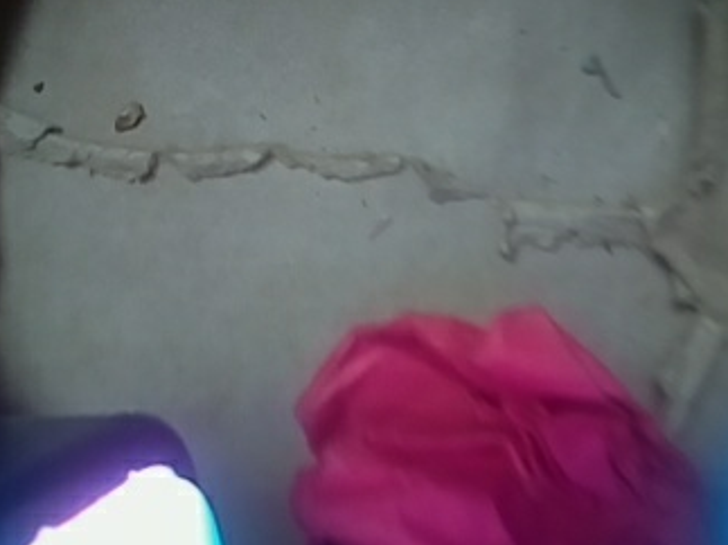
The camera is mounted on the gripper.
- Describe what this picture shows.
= A blurry view of a grey, cracked surface with a crumpled bright pink item at the bottom and a dark rounded object with a glaring white area in the lower left corner.
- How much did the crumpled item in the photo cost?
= The photo can't show what it cost, so I can't tell.
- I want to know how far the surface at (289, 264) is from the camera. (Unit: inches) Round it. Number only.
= 4
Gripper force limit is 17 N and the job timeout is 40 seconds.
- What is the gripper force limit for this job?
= 17 N
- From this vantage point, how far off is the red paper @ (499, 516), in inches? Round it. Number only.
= 3
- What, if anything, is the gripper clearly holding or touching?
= I can't see the gripper clearly holding or touching anything.
